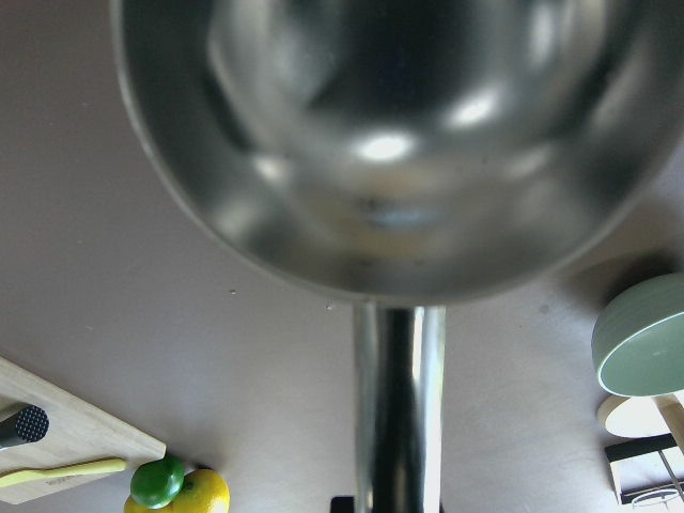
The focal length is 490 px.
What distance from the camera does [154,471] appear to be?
1.802 feet

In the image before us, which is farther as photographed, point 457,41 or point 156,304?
point 156,304

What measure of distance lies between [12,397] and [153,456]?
0.167 metres

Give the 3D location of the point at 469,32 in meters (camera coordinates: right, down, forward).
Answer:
(0.041, -0.073, 0.162)

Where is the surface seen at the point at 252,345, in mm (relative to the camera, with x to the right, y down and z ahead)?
(-80, 80, 436)

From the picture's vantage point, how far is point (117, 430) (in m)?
0.505

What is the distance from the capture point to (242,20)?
0.550 ft

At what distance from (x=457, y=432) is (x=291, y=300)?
0.316 metres

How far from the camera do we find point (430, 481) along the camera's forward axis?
114 mm

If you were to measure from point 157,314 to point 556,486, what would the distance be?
26.10 inches

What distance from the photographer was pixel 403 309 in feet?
0.383

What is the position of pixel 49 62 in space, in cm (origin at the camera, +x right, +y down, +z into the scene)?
(-15.0, -9.8, 25.2)

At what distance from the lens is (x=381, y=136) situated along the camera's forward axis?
0.177 metres

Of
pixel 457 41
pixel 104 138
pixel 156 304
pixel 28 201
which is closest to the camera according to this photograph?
pixel 457 41

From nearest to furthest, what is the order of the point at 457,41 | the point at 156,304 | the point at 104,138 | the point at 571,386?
the point at 457,41 → the point at 104,138 → the point at 156,304 → the point at 571,386

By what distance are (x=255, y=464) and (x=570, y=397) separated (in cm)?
37.9

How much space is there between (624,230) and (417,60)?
0.279m

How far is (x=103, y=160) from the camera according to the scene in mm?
295

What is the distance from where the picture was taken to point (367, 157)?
0.589 ft

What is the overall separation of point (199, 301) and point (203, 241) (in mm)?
67

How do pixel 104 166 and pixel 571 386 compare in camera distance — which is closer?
pixel 104 166

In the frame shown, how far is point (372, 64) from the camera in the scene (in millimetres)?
166

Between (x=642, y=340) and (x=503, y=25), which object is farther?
(x=642, y=340)
